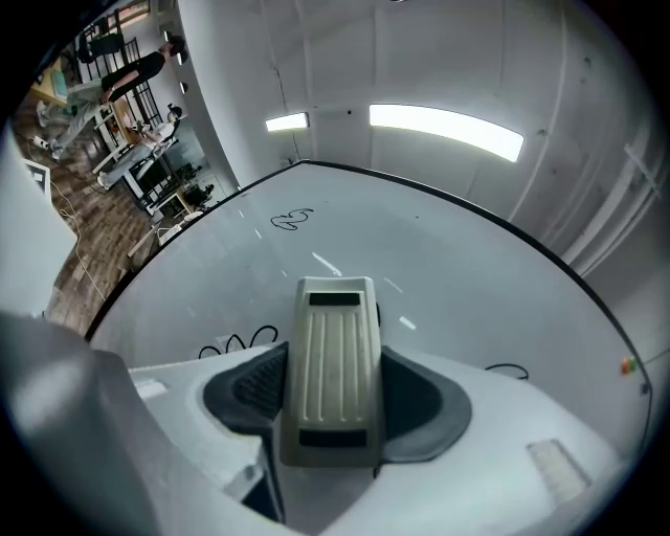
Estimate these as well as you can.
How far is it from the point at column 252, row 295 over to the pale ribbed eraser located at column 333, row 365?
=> Straight line: 119 mm.
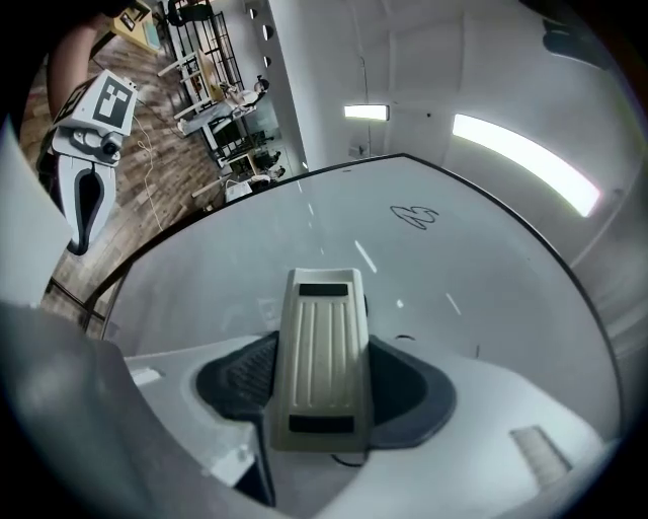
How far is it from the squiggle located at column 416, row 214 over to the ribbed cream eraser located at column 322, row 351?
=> Straight line: 210 mm.
